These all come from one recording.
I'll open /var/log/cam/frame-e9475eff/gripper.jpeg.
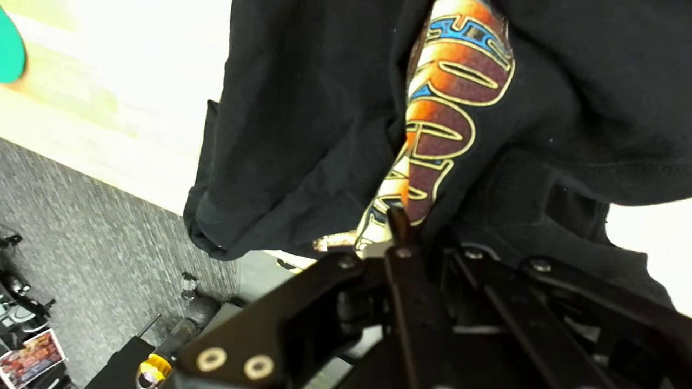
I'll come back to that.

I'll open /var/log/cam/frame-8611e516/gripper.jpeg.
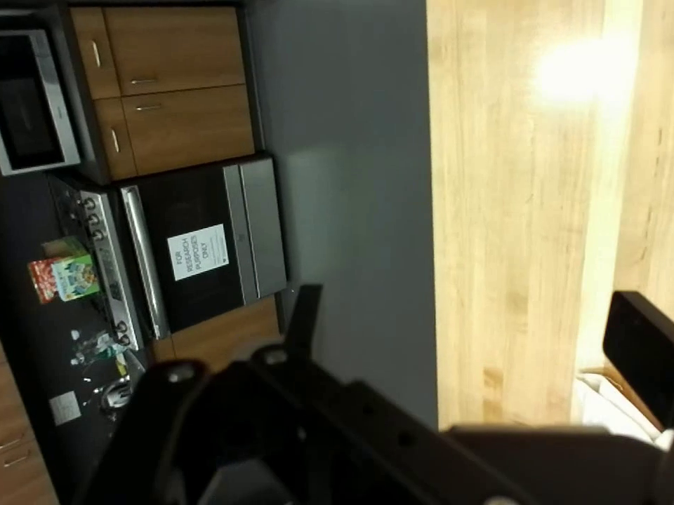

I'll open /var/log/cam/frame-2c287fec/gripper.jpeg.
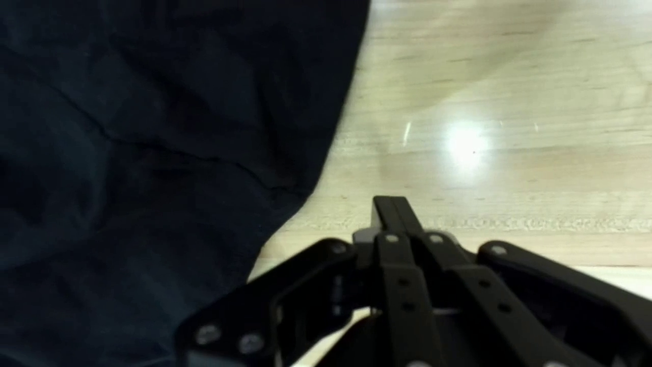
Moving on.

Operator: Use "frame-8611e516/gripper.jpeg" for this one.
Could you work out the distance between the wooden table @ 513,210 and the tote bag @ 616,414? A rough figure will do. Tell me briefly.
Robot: Best guess: 0.2 m.
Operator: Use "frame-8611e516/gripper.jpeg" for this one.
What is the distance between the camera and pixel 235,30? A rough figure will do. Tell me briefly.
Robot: About 2.5 m.
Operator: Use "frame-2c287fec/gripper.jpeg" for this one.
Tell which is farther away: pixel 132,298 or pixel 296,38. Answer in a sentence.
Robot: It's pixel 132,298.
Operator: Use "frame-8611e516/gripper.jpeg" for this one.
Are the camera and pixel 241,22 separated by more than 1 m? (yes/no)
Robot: Yes
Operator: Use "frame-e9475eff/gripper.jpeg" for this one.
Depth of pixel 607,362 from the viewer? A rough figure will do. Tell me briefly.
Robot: 0.1 m or so.
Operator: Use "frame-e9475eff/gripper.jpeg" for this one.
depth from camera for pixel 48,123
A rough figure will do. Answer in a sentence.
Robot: The camera is 0.5 m from pixel 48,123.
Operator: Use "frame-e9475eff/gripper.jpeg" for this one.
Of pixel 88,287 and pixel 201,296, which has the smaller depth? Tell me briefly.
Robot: pixel 201,296
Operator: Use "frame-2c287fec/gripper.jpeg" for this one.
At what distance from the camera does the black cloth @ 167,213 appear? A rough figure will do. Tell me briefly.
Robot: Estimated at 0.2 m.
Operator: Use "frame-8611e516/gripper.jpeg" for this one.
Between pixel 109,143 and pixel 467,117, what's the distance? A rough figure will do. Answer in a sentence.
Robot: I get 2.1 m.
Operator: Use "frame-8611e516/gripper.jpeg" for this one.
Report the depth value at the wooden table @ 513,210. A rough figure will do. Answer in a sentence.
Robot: It's about 0.5 m away.
